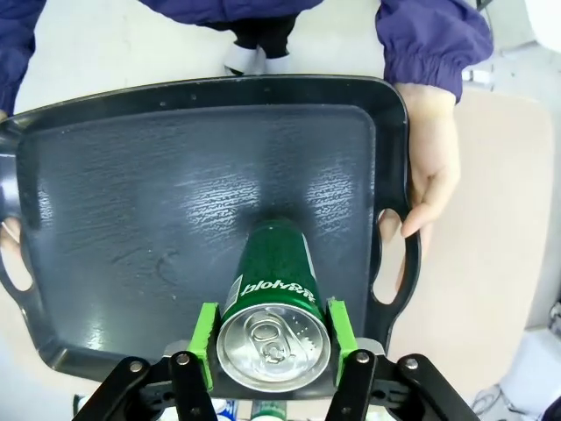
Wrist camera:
At what distance from the camera does the spot at pixel (43, 338) appear?
Answer:
11.8 inches
Which sits further from the lens, the spot at pixel (131, 36) or the spot at pixel (362, 258)?
Answer:
the spot at pixel (131, 36)
Say the depth of the spot at pixel (485, 404).
Answer:
66.6 inches
In terms of distance from the camera, does the spot at pixel (548, 203) exceed the spot at pixel (110, 142)?
Answer:
yes
Report the depth value at the spot at pixel (202, 247).
Answer:
11.8 inches
